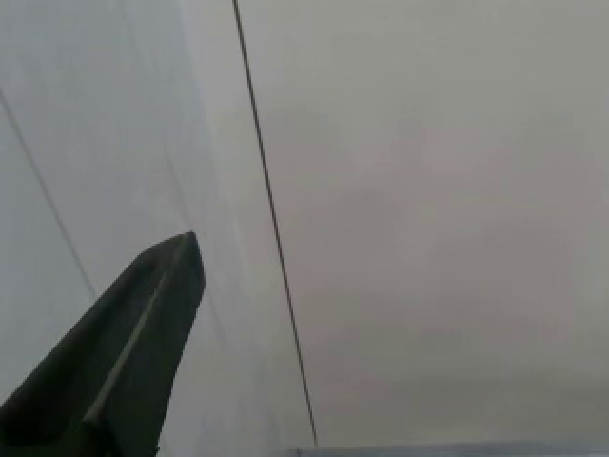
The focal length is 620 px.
what's the real distance the point at <501, 301> to the point at <560, 423>
[cm]
=> 21.4 centimetres
what's the real distance the point at <446, 174> to the point at <242, 456>
[cm]
=> 27.3 centimetres
what's the real distance the point at <547, 160> to the point at <235, 429>
[cm]
=> 30.3 centimetres
depth from camera for the point at <501, 301>
[cm]
=> 50.9 centimetres
the point at <446, 174> vs the point at <436, 397>, which is further away
=> the point at <436, 397>
In terms of depth, which comes first from the camera: the point at <235, 429> or the point at <560, 423>?
=> the point at <235, 429>
Which object, the point at <242, 456> or the point at <547, 160>, has more distance to the camera?
=> the point at <242, 456>
